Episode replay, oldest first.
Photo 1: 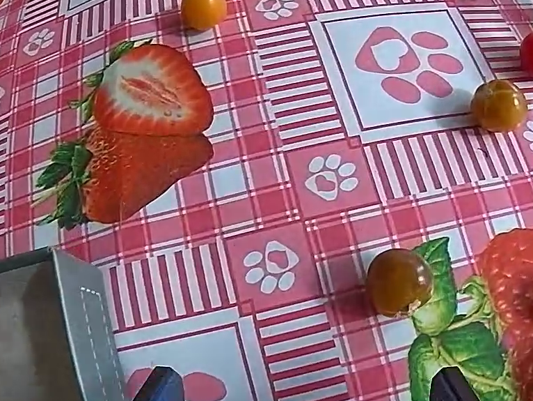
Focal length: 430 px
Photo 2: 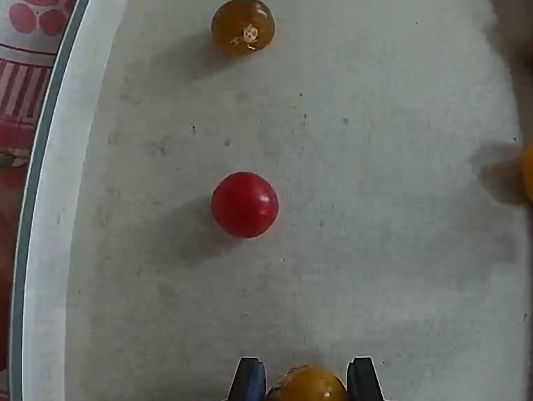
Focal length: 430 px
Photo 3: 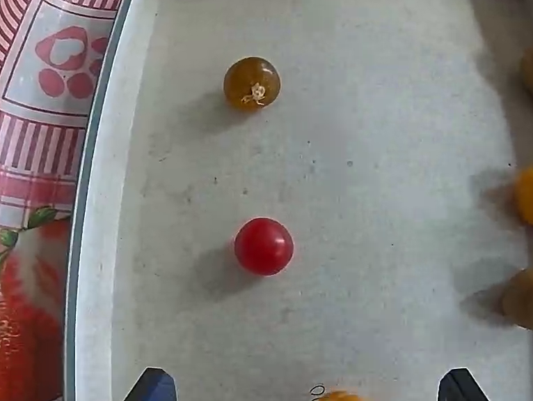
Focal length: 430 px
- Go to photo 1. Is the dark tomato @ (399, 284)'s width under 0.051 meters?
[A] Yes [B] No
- [A]
